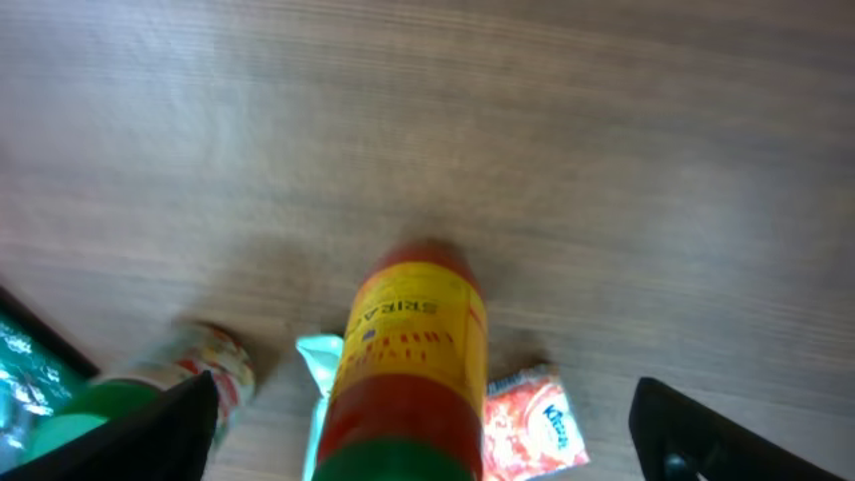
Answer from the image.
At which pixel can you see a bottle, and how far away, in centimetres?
column 406, row 368, 12cm

